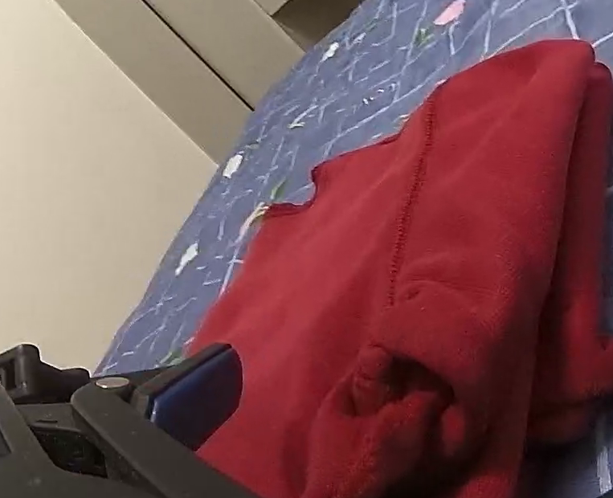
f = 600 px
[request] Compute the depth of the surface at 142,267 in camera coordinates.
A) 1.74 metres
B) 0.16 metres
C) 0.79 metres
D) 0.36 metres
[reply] A
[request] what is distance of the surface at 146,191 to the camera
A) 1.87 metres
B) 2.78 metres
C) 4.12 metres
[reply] A
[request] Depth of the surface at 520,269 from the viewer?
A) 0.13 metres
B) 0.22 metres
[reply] A
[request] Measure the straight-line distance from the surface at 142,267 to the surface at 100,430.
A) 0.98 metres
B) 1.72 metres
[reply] B
